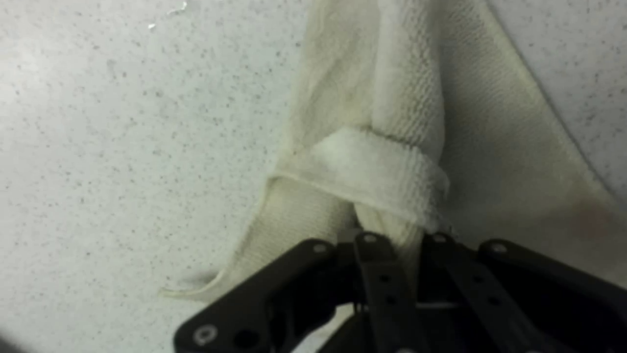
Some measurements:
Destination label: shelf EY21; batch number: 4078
<question>Compute the depth of the surface at column 251, row 230 in camera coordinates. Answer in centimeters. Round it. Digits only.</question>
<answer>19</answer>
<question>For this image, determine the depth of the off-white textured fabric cloth located at column 392, row 166. Answer in centimeters. Round it. Digits only.</question>
<answer>14</answer>
<question>Depth of the surface at column 280, row 24 from the viewer, in centimeters? Round it. Digits only.</question>
<answer>16</answer>
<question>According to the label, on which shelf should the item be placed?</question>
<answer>The item should be placed on shelf EY21.</answer>
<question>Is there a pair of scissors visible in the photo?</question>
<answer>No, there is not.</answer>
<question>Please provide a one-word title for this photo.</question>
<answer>Gripping</answer>
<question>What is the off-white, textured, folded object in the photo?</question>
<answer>It is a cloth.</answer>
